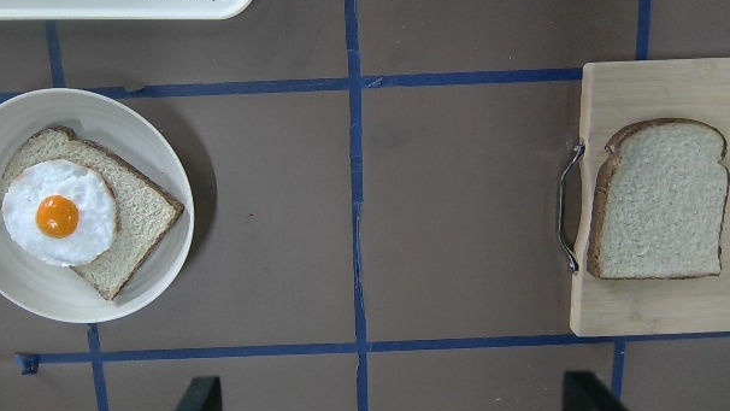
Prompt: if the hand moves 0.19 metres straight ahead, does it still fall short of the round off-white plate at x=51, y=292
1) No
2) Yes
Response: 2

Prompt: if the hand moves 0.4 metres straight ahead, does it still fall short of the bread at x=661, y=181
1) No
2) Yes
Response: 1

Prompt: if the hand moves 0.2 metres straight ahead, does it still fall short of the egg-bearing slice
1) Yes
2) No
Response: 1

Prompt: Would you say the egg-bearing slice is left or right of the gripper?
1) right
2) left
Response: 2

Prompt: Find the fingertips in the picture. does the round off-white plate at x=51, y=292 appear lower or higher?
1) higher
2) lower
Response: 1

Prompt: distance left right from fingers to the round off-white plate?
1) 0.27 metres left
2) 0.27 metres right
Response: 1

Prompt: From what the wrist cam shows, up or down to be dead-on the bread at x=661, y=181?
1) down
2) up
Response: 2

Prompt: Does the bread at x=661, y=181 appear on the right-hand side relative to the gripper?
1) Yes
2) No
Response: 1

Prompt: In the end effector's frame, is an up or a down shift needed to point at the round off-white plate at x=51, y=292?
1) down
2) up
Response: 1

